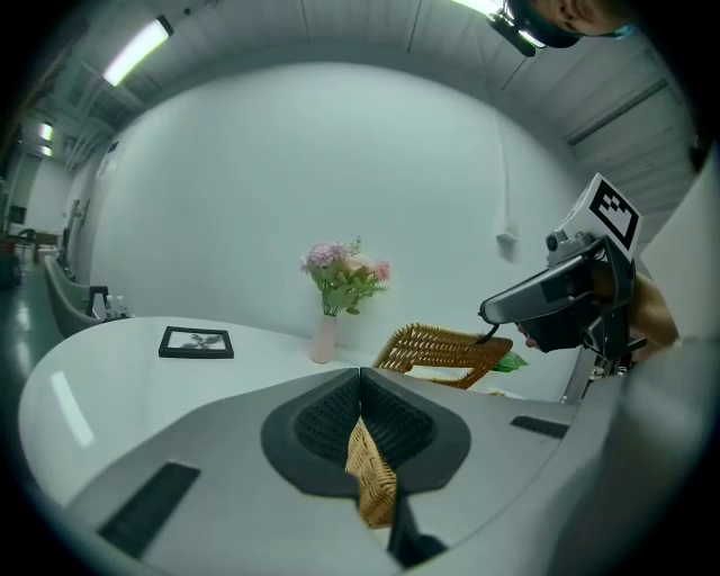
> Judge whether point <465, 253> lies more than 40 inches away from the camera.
no
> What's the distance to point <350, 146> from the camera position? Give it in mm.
542 millimetres
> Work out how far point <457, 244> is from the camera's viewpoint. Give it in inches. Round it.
22 inches
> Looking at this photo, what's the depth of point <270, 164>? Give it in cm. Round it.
53 centimetres
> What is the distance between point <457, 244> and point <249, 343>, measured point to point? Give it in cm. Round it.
74 centimetres
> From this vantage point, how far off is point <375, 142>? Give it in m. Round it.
0.55 metres
